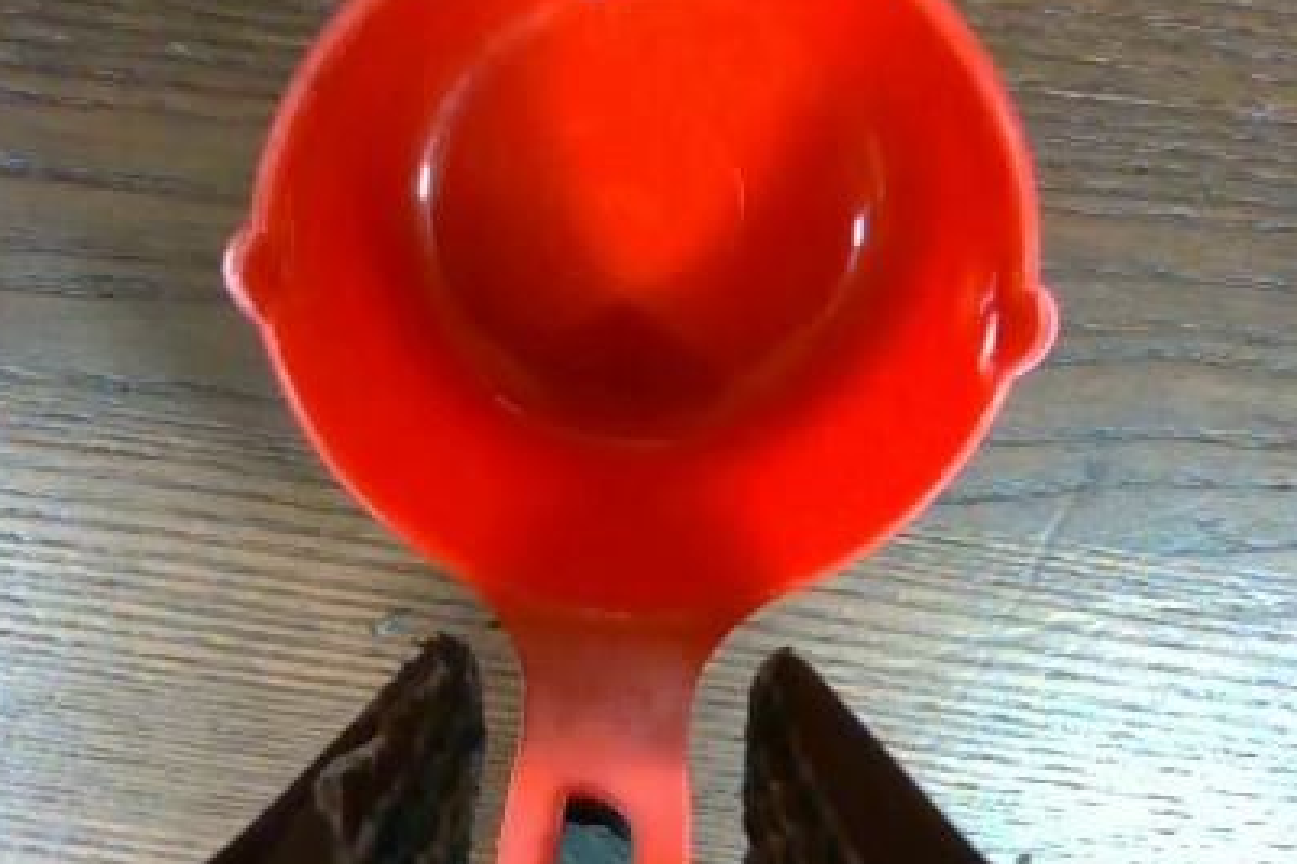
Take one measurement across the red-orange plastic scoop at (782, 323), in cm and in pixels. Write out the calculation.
Real span ~ 6.0 cm
Opposite edges: (363, 502), (1033, 217)
Span in pixels = sqrt((1033 - 363)**2 + (502 - 217)**2) = 728 px
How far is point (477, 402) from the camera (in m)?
0.10
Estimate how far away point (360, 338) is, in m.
0.10
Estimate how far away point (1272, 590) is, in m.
0.12
